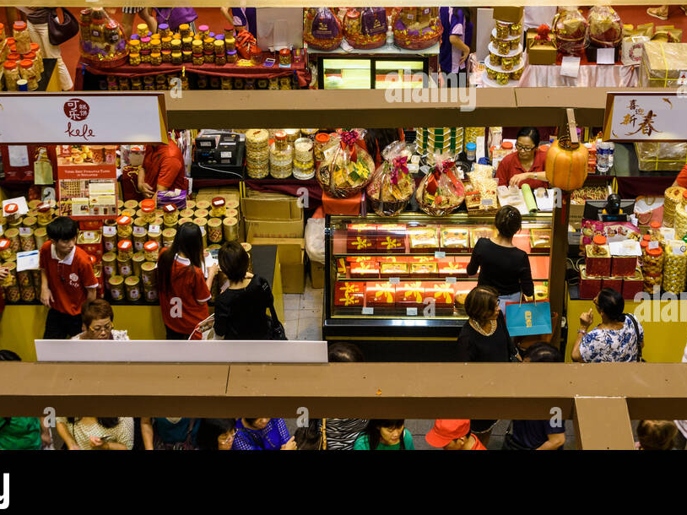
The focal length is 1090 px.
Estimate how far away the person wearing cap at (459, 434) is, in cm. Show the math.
Edges: (425, 439), (482, 440)
Real span ≈ 33.9 cm
Apparent span = √((482 − 425)² + (440 − 439)²) = 57 px
Depth = focal length × real span / apparent span = 1090 × 33.9 / 57 = 648.3 cm
